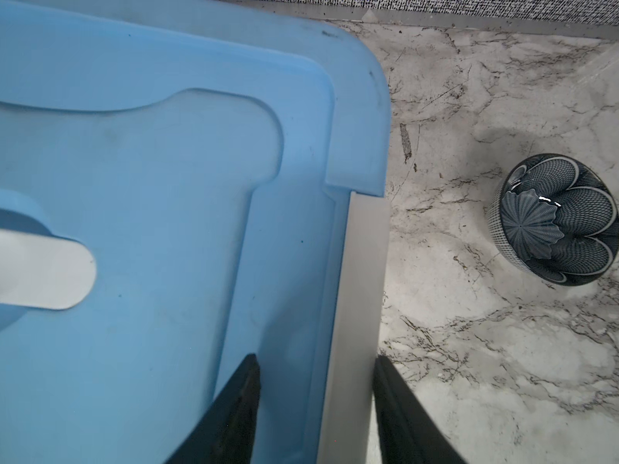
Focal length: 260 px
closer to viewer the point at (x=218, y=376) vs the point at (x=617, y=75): point at (x=218, y=376)
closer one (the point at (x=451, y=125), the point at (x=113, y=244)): point at (x=113, y=244)
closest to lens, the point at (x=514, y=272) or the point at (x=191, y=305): point at (x=191, y=305)
